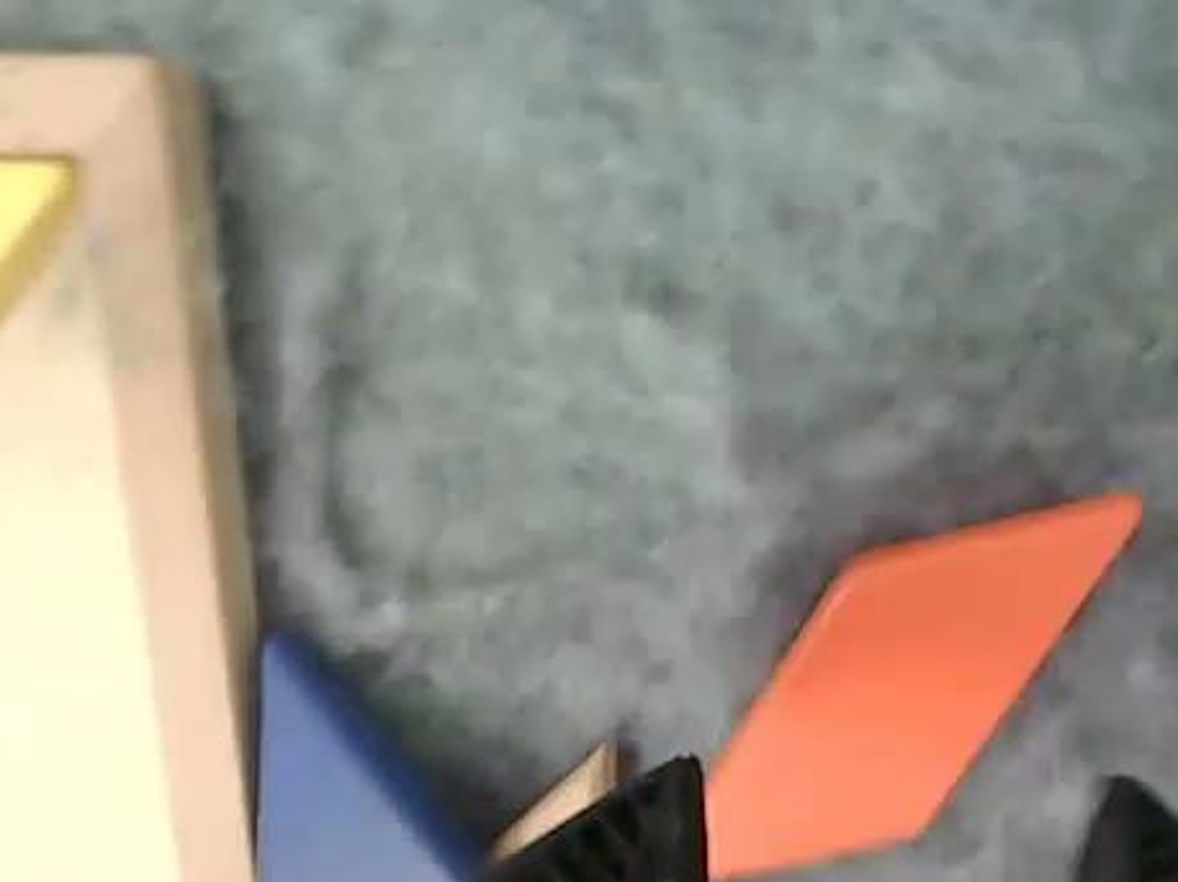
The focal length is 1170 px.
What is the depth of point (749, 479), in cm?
14.2
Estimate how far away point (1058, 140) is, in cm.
12.9
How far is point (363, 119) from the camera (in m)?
0.132
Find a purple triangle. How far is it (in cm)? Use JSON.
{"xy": [338, 834], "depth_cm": 14.7}
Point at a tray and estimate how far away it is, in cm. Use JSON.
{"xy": [209, 515], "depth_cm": 13.6}
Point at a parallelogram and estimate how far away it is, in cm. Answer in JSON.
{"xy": [924, 675], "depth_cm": 14.4}
